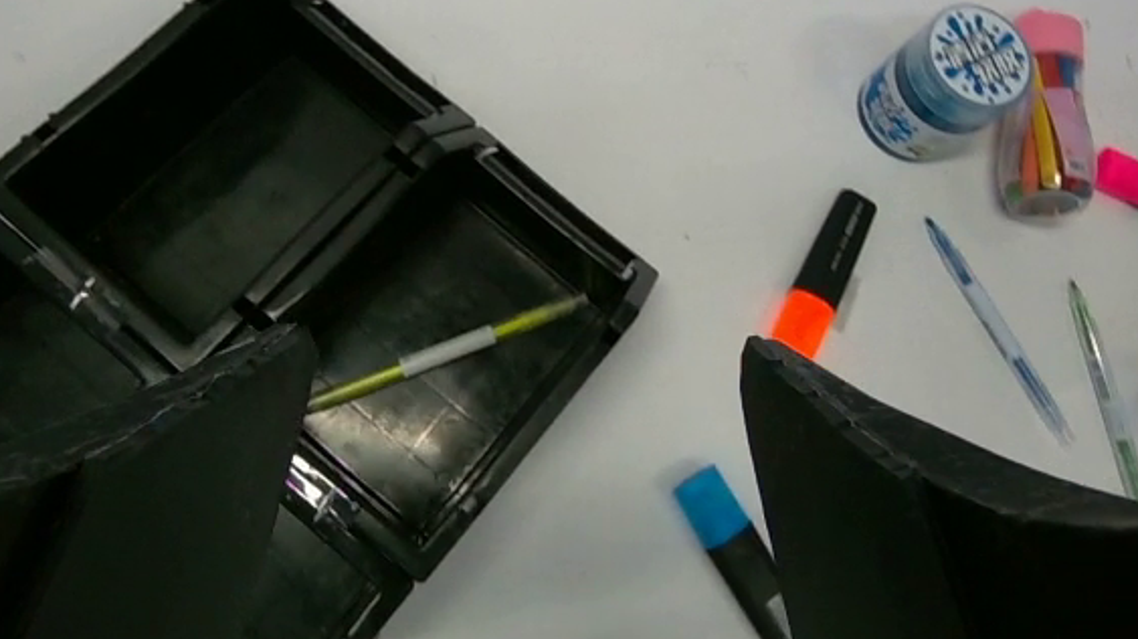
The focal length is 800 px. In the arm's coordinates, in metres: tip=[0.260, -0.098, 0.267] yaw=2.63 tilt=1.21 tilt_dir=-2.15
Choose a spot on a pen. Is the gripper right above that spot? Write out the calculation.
Pen: at (955, 263)
Spot straight below the gripper: (452, 456)
Gap right in the image ≈ 0.284 m
Gap up in the image ≈ 0.113 m
Image right, in the arm's axes = (cos(yaw), sin(yaw)) = (cos(2.63), sin(2.63)) = (-0.872, 0.490)
Image up, in the arm's axes = (-sin(yaw), cos(yaw)) = (-0.490, -0.872)
Move = gap right * image right + gap up * image up = 0.284 * (-0.872, 0.490) + 0.113 * (-0.490, -0.872) = (-0.303, 0.041) m
Target = tip + move = (0.260, -0.098) + (-0.303, 0.041) = (-0.043, -0.057) m
Length of the move = sqrt((-0.303)^2 + 0.041^2) = 0.306 m
Lined up (within 0.02 m)? 0.306 >= 0.02, so no
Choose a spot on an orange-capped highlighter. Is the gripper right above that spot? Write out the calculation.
Orange-capped highlighter: at (807, 314)
Spot straight below the gripper: (452, 456)
Gap right in the image ≈ 0.182 m
Gap up in the image ≈ 0.076 m
Image right, in the arm's axes = (cos(yaw), sin(yaw)) = (cos(2.63), sin(2.63)) = (-0.872, 0.490)
Image up, in the arm's axes = (-sin(yaw), cos(yaw)) = (-0.490, -0.872)
Move = gap right * image right + gap up * image up = 0.182 * (-0.872, 0.490) + 0.076 * (-0.490, -0.872) = (-0.196, 0.023) m
Target = tip + move = (0.260, -0.098) + (-0.196, 0.023) = (0.064, -0.075) m
Length of the move = sqrt((-0.196)^2 + 0.023^2) = 0.197 m
Lined up (within 0.02 m)? 0.197 >= 0.02, so no
